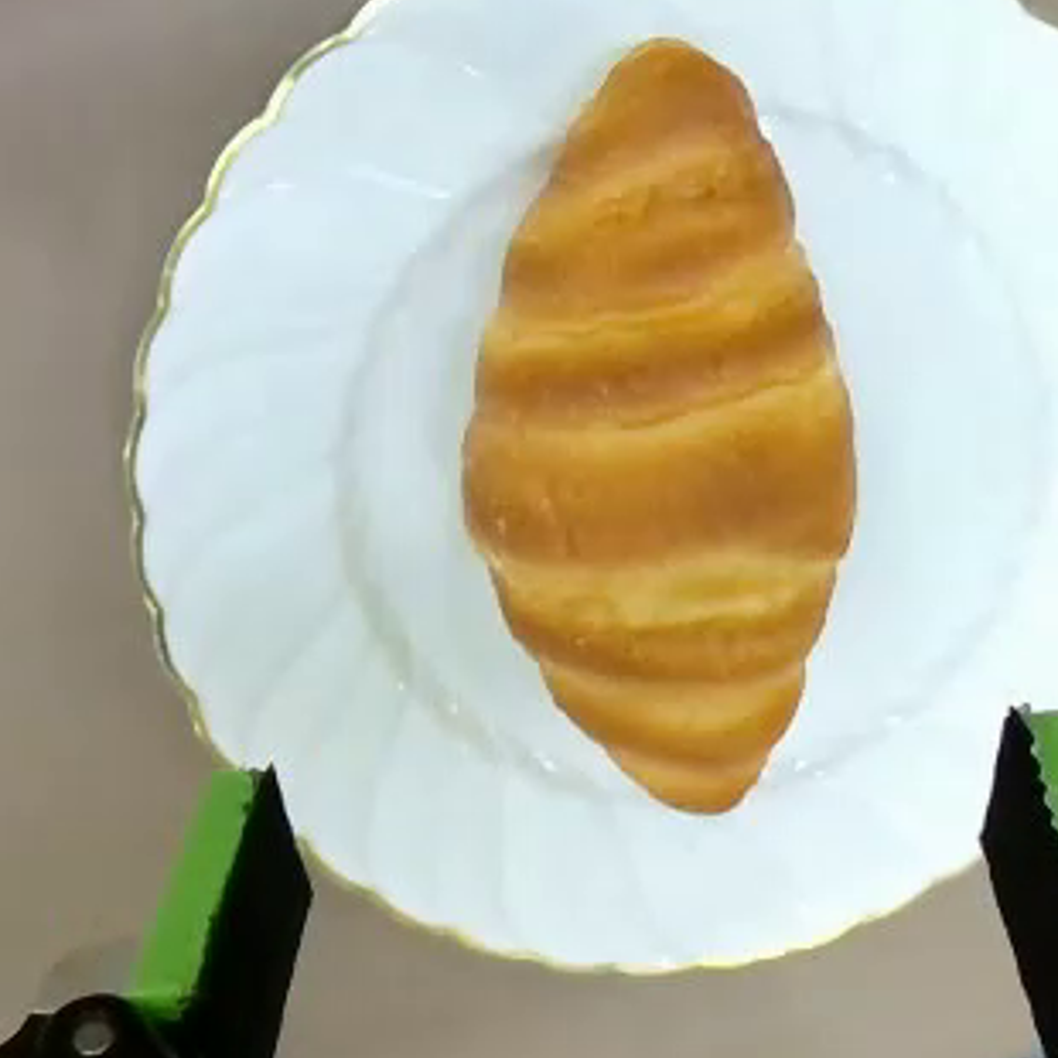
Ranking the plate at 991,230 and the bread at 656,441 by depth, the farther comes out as the plate.
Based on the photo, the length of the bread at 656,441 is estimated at 127 millimeters.
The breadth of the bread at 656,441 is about 65 millimeters.
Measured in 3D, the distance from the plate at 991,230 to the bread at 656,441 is 89 millimeters.
